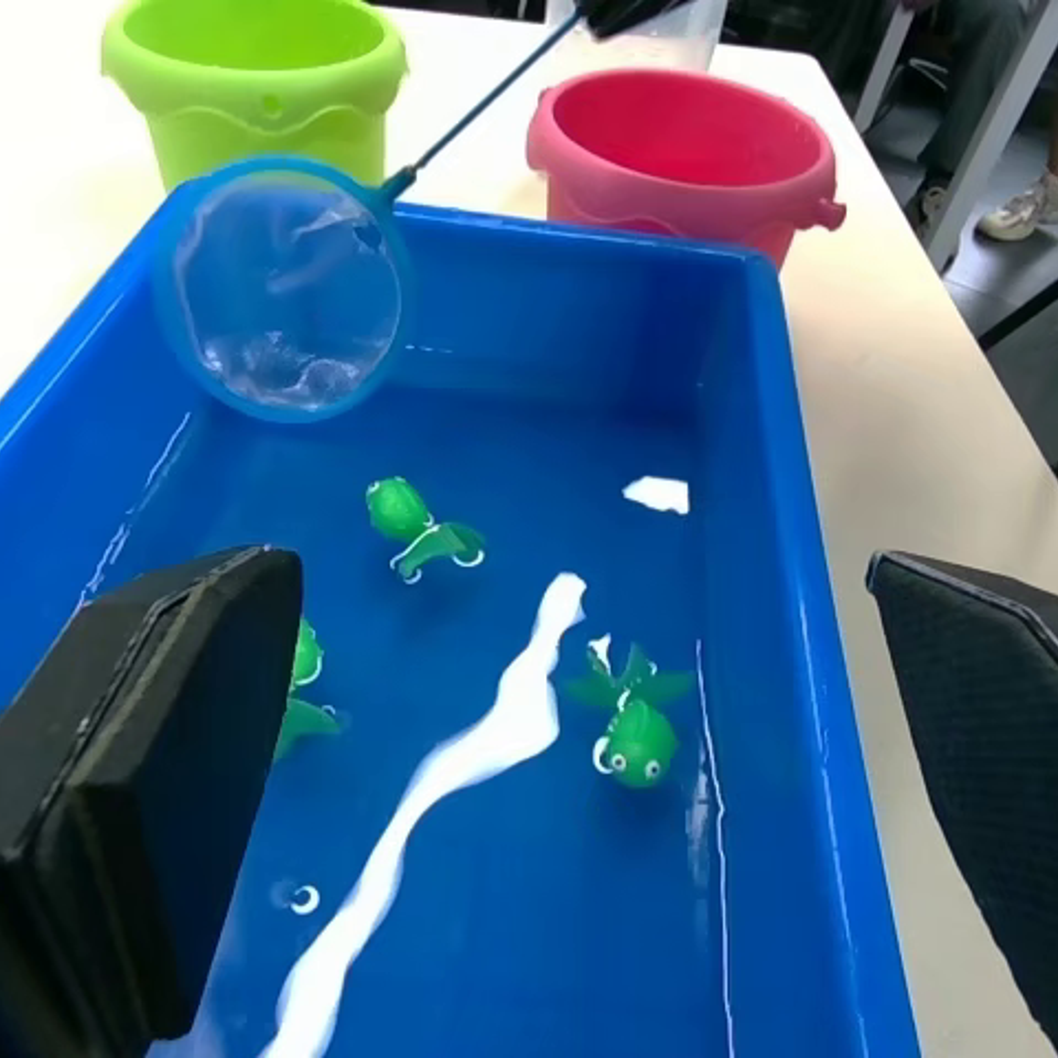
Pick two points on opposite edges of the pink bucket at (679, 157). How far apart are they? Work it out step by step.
True size: about 11.9 cm
Endpoints: (529, 127), (834, 189)
Size in pixels = sqrt((834 - 529)^2 + (189 - 127)^2) = 311 px
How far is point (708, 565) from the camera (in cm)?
25.5
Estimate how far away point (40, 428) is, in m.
0.205
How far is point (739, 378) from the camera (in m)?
0.257
